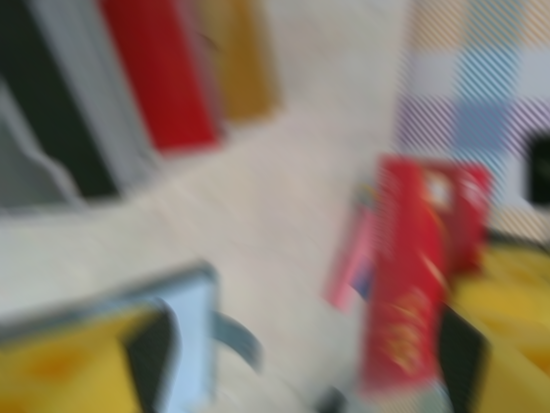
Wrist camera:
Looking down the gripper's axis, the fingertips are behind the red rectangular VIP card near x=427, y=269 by 0.04 meters.
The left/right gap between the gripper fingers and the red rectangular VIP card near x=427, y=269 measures 0.04 meters to the right.
